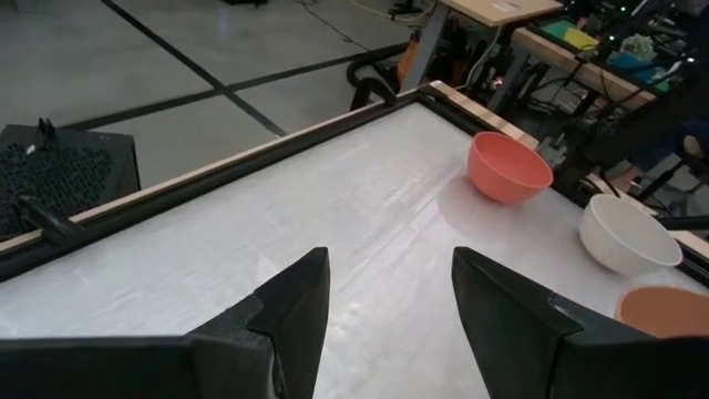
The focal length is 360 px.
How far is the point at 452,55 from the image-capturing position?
2586 mm

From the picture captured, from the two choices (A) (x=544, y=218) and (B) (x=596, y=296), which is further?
(A) (x=544, y=218)

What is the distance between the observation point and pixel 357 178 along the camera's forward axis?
1.915 feet

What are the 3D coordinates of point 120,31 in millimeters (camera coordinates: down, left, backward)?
(-1147, 1594, -2382)

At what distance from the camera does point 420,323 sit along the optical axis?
42.0 cm

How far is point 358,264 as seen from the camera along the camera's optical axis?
1.501 feet

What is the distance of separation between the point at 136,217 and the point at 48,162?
1.750ft

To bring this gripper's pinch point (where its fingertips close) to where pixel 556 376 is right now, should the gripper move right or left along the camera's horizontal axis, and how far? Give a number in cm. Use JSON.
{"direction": "right", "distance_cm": 2.3}

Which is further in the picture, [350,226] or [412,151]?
[412,151]

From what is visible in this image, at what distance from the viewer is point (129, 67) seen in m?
2.118

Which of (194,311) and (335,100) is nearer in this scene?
(194,311)

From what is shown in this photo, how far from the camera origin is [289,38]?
316.9 centimetres

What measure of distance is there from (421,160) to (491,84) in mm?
2251

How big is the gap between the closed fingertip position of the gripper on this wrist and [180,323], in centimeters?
30.7

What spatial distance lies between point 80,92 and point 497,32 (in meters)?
2.364

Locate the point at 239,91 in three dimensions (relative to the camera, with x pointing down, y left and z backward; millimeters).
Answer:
(-709, 752, -2281)

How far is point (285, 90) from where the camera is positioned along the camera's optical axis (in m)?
2.475

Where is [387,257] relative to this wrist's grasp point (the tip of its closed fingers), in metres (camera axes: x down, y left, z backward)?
(0.054, -0.029, -0.371)

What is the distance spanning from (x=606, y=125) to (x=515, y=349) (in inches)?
28.61

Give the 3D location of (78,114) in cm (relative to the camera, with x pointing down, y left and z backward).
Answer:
(-42.3, 134.6, -170.8)

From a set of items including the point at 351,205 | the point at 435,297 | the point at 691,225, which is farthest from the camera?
the point at 691,225

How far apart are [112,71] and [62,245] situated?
2.173 metres

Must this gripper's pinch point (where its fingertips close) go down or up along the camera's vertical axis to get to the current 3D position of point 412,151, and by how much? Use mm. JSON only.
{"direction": "up", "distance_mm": 119}

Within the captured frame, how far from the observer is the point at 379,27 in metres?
4.036

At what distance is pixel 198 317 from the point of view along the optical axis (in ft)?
1.144

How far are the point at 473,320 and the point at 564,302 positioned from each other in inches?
0.99

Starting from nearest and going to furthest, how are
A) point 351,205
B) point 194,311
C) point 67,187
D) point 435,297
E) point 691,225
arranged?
point 194,311, point 435,297, point 351,205, point 691,225, point 67,187
